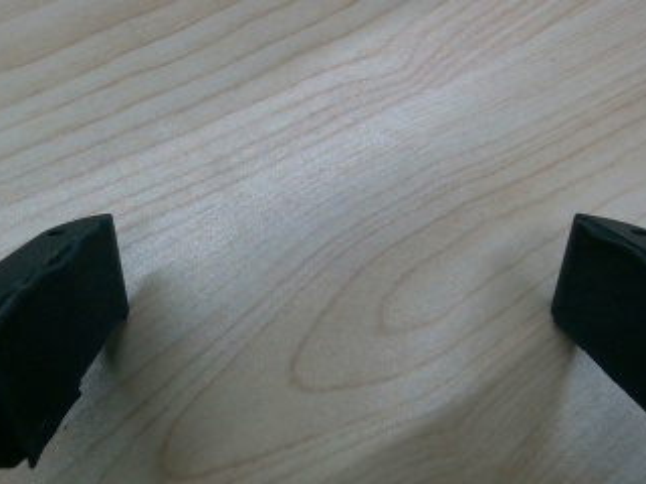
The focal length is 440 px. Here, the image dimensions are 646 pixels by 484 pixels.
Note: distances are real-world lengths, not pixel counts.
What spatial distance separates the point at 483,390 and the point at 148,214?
3.90 inches

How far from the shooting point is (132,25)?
137mm

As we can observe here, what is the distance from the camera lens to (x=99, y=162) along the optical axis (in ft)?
0.398

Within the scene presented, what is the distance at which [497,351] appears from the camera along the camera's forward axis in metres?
0.115

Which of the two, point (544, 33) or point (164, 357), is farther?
point (544, 33)

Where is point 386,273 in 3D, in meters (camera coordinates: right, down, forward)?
(0.017, 0.008, 0.119)

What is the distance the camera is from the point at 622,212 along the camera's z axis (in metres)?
0.127

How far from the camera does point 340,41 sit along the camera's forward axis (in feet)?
0.458

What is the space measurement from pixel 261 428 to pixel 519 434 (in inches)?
2.52

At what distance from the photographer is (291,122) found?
129 mm

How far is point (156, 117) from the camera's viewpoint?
127mm

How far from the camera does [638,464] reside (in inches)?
4.32

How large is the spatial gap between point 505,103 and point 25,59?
0.149 meters

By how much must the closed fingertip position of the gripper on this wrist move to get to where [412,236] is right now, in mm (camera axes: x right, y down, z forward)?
(19, -9, 8)

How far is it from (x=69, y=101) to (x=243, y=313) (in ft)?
0.270

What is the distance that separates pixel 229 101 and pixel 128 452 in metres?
0.099

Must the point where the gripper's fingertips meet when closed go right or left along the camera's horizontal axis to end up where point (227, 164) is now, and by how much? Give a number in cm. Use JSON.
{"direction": "left", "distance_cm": 3.3}

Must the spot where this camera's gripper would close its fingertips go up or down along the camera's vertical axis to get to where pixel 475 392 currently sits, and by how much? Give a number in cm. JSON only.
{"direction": "down", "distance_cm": 3.0}

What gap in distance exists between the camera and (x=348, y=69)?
0.136 m

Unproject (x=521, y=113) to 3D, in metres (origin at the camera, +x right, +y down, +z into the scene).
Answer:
(0.061, -0.039, 0.136)

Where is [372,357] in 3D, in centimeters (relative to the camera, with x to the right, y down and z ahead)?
(1.3, 3.0, 11.3)

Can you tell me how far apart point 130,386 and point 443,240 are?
91 mm

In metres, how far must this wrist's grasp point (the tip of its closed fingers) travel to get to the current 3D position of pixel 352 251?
0.008

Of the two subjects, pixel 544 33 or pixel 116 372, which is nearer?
pixel 116 372
